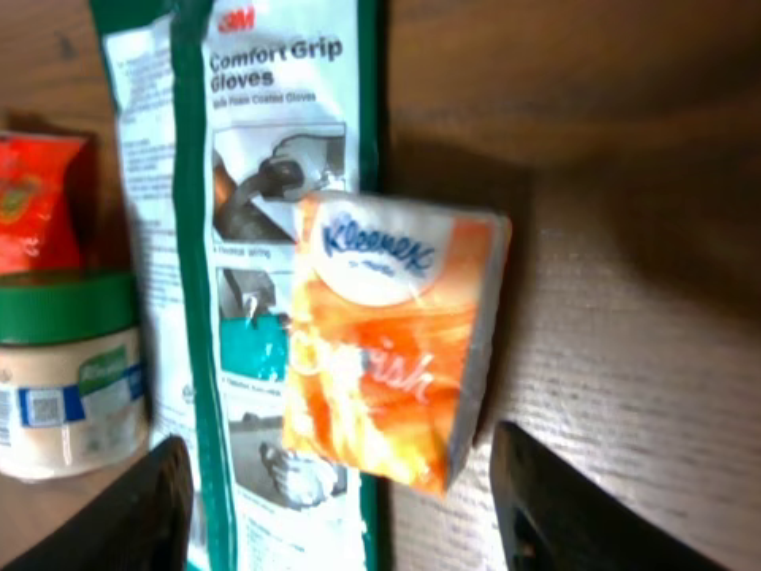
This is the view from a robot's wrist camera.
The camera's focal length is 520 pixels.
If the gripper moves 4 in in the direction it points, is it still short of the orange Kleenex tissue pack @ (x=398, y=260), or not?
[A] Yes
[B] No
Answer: [B] No
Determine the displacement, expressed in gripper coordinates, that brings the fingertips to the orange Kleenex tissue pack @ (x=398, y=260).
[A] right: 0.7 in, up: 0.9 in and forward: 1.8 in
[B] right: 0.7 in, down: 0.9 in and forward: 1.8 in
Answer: [A] right: 0.7 in, up: 0.9 in and forward: 1.8 in
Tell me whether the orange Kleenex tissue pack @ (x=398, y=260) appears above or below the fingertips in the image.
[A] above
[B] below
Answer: [A] above
